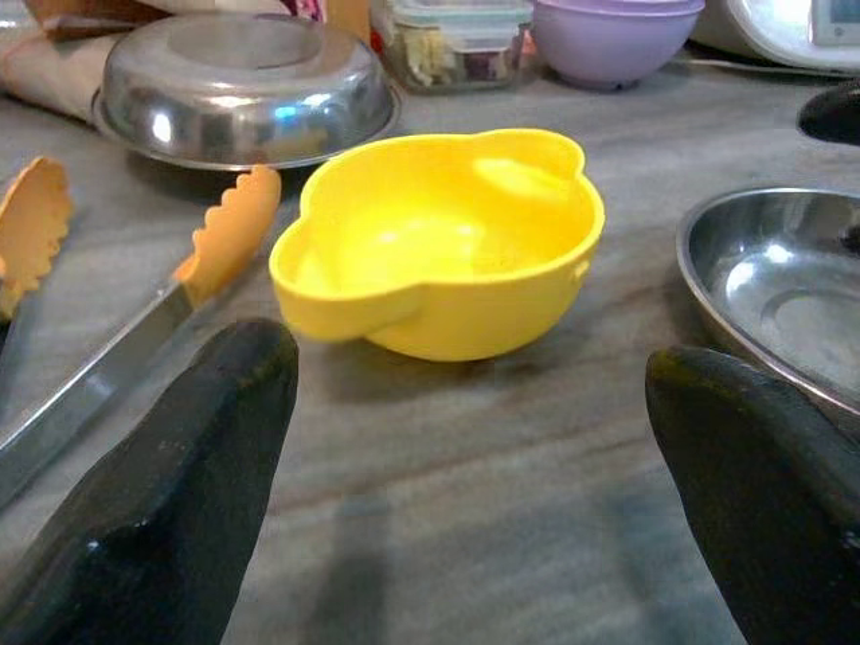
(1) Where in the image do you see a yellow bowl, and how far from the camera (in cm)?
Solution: (444, 242), 23.8 cm
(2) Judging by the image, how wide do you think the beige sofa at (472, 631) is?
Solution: I can't find the beige sofa in this picture.
